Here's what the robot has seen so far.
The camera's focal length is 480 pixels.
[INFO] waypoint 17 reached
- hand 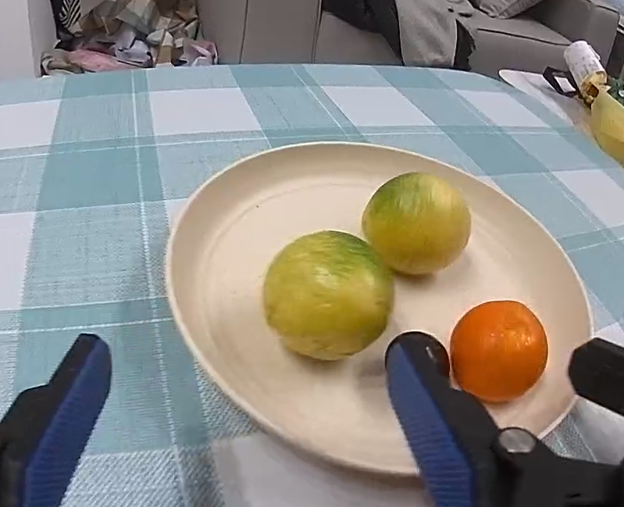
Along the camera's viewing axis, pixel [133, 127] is 13.0 inches out.
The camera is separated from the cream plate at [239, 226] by 9.7 inches.
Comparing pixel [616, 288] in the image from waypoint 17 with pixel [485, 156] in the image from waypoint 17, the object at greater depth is pixel [485, 156] in the image from waypoint 17.
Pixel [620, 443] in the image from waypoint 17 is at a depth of 7.2 inches.
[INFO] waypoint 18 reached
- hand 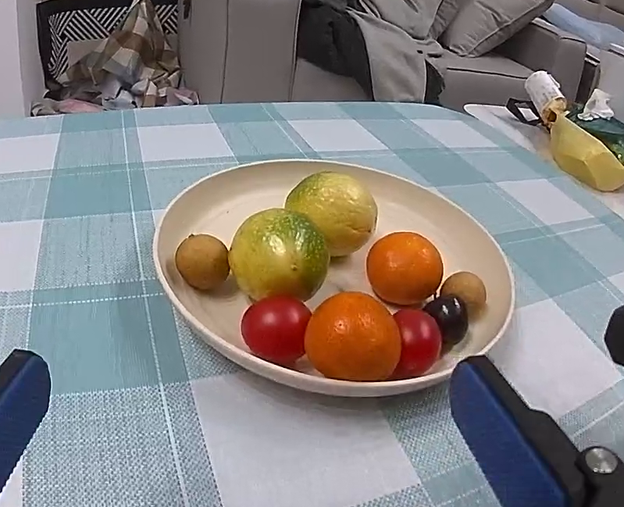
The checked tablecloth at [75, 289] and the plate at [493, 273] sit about 9.5 inches from each other.
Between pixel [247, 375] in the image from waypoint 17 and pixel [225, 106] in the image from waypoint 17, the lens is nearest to pixel [247, 375] in the image from waypoint 17.
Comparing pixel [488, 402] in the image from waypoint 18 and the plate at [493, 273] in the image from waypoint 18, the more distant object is the plate at [493, 273] in the image from waypoint 18.
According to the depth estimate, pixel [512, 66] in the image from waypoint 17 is 52.3 inches from the camera.
